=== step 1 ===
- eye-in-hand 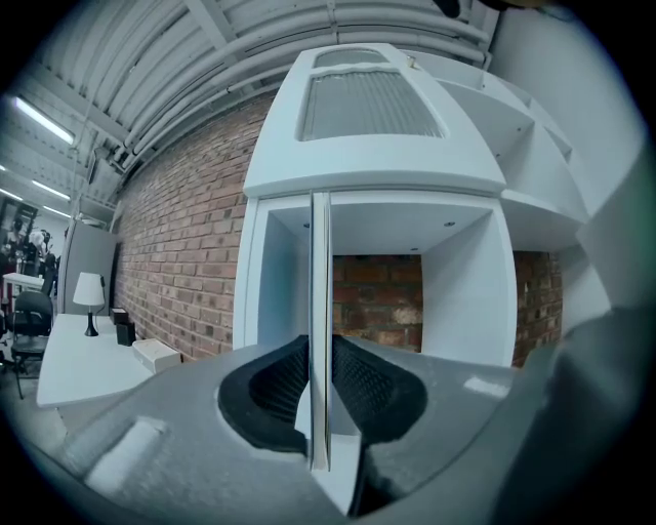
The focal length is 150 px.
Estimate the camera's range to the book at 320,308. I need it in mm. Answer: 105
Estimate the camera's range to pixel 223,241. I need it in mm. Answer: 532
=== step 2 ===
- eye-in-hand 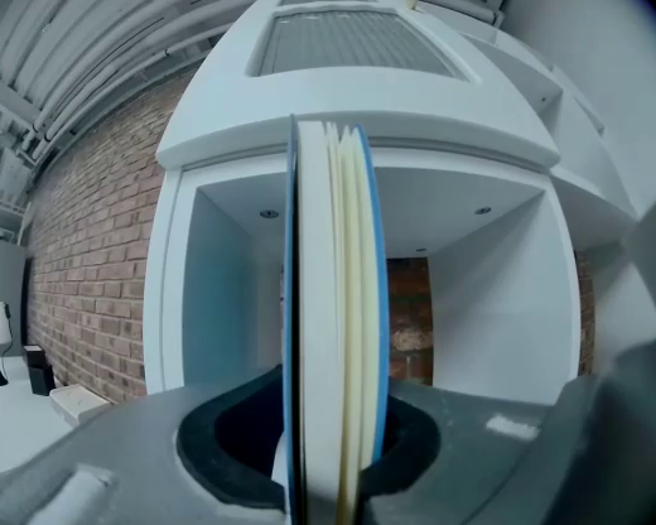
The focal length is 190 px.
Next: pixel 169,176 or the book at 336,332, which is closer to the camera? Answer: book at 336,332
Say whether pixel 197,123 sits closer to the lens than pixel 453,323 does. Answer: yes
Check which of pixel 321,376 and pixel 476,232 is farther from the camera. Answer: pixel 476,232
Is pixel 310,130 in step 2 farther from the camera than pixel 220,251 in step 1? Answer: no
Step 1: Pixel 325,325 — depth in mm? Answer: 104
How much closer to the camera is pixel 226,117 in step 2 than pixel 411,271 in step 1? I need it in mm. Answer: 314
